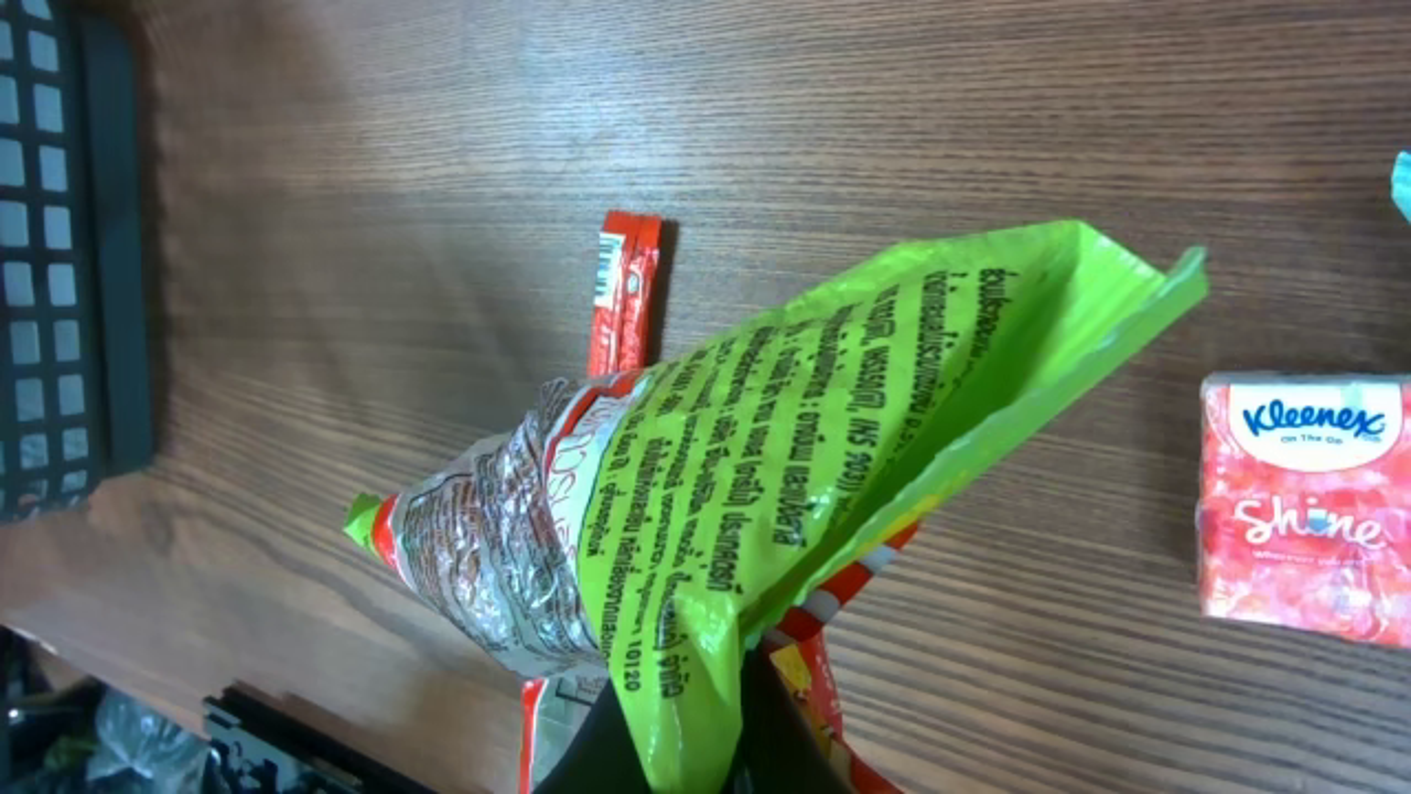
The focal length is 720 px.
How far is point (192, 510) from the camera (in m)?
0.512
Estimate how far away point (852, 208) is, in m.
0.276
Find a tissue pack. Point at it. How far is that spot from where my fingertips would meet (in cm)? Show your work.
Where the fingertips would meet: pixel (697, 658), depth ~ 9.5 cm
Tissue pack: pixel (1306, 506), depth ~ 18.2 cm
Forward = object depth - fingertip depth = 18.2 - 9.5 = 8.7 cm
Right of the fingertips ~ 15.6 cm
Down from the fingertips ~ -0.6 cm
Total distance = sqrt(forward**2 + right**2 + down**2) = sqrt(8.7**2 + 15.6**2 + (-0.6)**2) = 17.9 cm
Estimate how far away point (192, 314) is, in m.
0.483
